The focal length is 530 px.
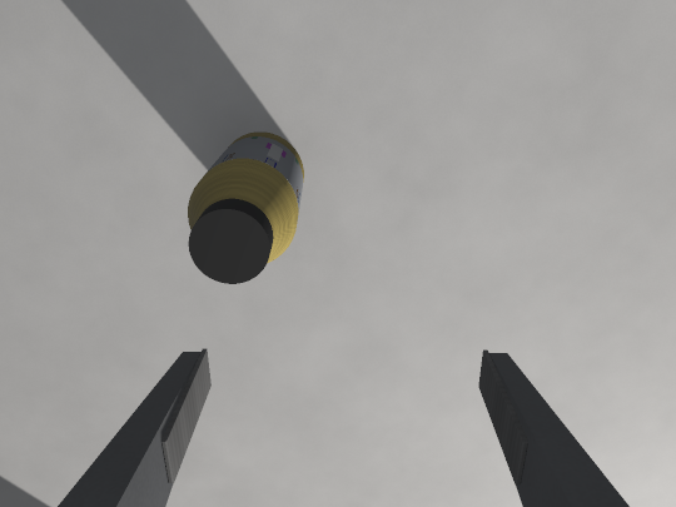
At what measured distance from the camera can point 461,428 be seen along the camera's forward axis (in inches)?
14.72

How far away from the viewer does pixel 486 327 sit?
0.34 metres

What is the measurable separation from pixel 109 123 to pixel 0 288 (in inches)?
5.03

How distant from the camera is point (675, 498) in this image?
405 mm

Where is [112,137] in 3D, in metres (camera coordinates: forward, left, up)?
(0.292, 0.123, 0.063)

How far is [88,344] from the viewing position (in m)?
0.34

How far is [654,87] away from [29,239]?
1.188 ft

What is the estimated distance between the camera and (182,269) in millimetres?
323

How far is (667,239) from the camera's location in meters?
0.32

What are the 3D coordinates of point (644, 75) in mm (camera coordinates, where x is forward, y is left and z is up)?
(285, -164, 95)

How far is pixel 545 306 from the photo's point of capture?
1.107ft

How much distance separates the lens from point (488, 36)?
27.6cm

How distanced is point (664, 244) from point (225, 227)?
27.3cm
